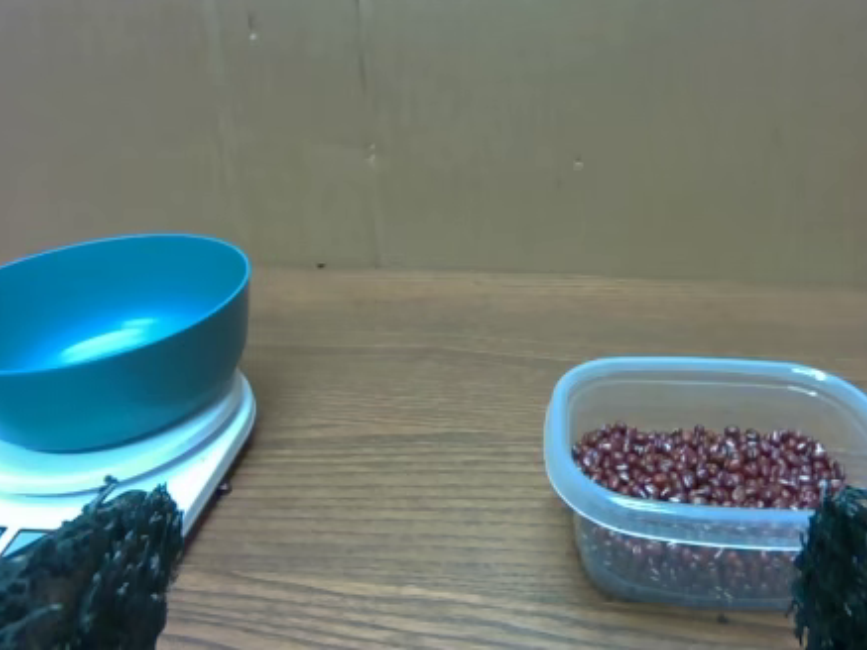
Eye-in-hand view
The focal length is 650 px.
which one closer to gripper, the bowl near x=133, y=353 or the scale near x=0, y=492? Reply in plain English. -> Go with the bowl.
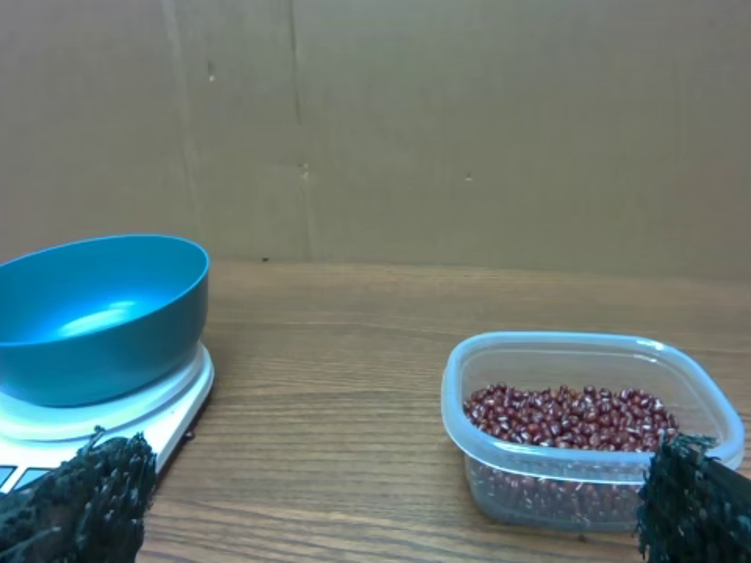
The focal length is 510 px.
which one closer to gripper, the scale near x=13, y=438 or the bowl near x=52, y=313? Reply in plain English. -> Go with the scale.
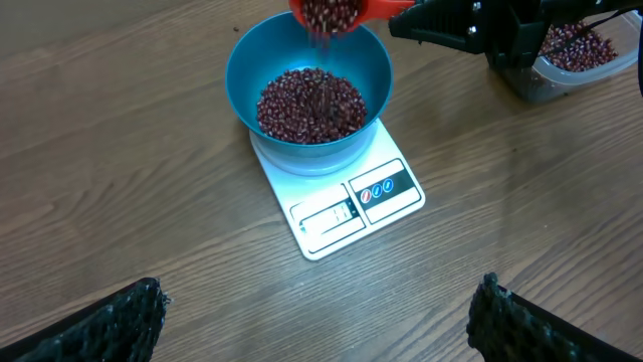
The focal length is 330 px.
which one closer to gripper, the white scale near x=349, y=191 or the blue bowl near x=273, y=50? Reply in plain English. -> Go with the white scale.
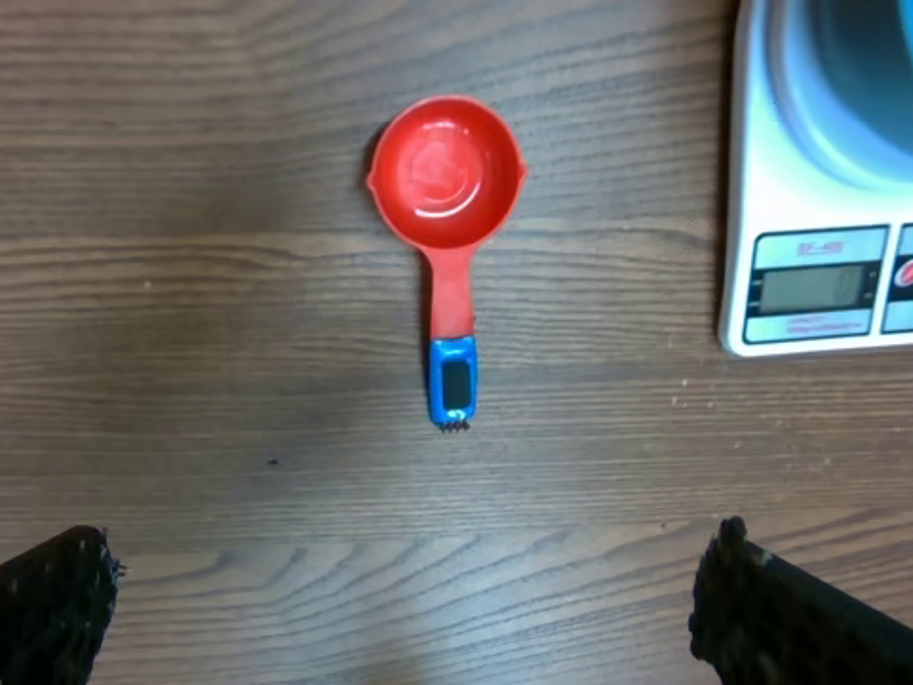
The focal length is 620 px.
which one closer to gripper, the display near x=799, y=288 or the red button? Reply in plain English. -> Go with the display.
